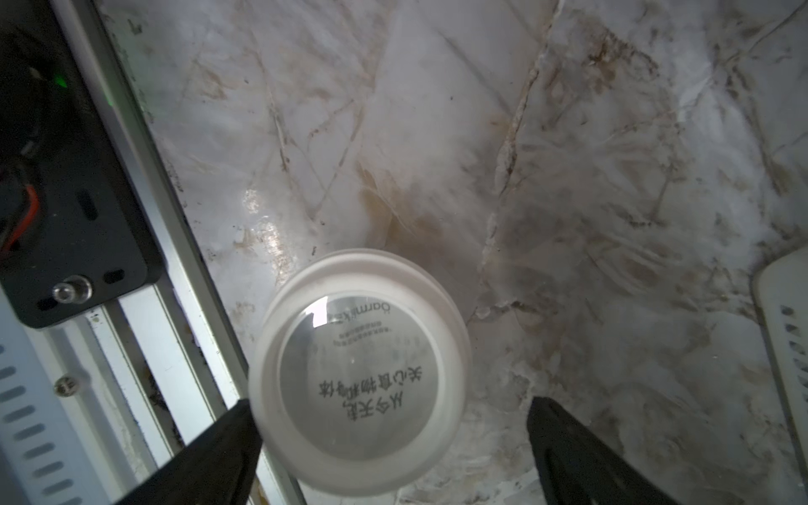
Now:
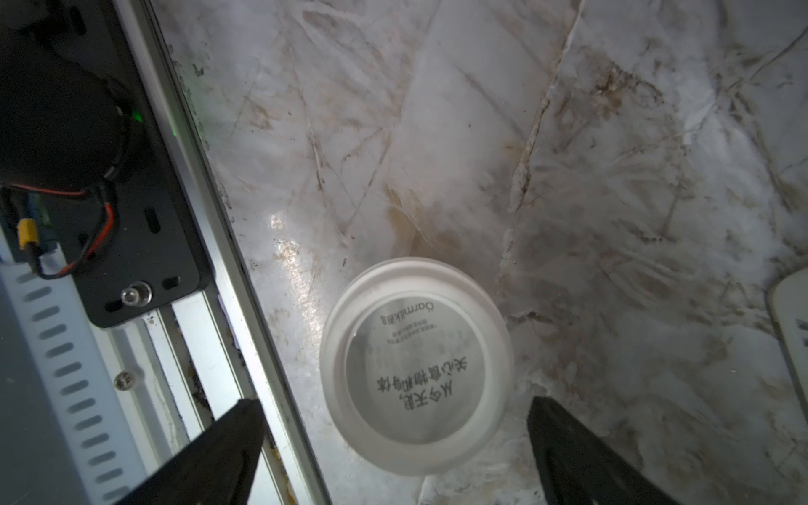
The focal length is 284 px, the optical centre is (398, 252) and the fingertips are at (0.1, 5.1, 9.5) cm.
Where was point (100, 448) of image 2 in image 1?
[45, 458]
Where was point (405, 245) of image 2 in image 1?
[381, 232]
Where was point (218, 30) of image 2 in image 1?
out of view
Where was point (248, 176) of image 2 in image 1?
[201, 155]
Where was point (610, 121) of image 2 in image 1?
[602, 95]
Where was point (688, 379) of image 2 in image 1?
[670, 366]
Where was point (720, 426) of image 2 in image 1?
[699, 412]
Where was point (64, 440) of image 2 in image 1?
[3, 451]
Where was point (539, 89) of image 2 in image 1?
[527, 58]
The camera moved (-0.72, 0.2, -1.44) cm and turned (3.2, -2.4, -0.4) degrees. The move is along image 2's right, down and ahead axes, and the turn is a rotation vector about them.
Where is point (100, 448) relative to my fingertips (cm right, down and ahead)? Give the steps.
In image 1: (45, 458)
Lens distortion: small
Without the rotation = (45, 458) rotated by (-3.2, 2.4, 0.4) degrees = (59, 469)
Shift in x = 59 - 100 = -41 px
Pixels from centre = 59 - 398 = -339 px
Depth = (focal length × move right - pixels from centre × move ahead) / shift = (284 × (-0.72) - (-339) × (-1.44)) / (-41) = (-204.48 - 488.16) / (-41) = -692.64 / (-41) = 16.9 cm
Right of the camera ≈ -17.8 cm
Down from the camera ≈ 10.9 cm
From the fingertips = (right, down, depth) - fingertips = (-17.8, 10.9, 16.9) - (0.1, 5.1, 9.5) = (-17.9, 5.8, 7.4) cm
Between the fingers? no
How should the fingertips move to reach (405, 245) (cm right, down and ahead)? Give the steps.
In image 1: (381, 232)
Lens distortion: small
Without the rotation = (381, 232) rotated by (-3.2, 2.4, 0.4) degrees = (393, 248)
Shift in x = 393 - 405 = -12 px
Pixels from centre = 393 - 398 = -5 px
Depth = (focal length × move right - pixels from centre × move ahead) / shift = (284 × (-0.72) - (-5) × (-1.44)) / (-12) = (-204.48 - 7.2) / (-12) = -211.68 / (-12) = 17.6 cm
Right of the camera = (x - centre x) × depth / focal length = (405 - 398) × 17.6 / 284 = 0.4 cm
Down from the camera = (y - centre y) × depth / focal length = (245 - 252) × 17.6 / 284 = -0.4 cm
From the fingertips = (right, down, depth) - fingertips = (0.4, -0.4, 17.6) - (0.1, 5.1, 9.5) = (0.3, -5.5, 8.1) cm
Between the fingers? no
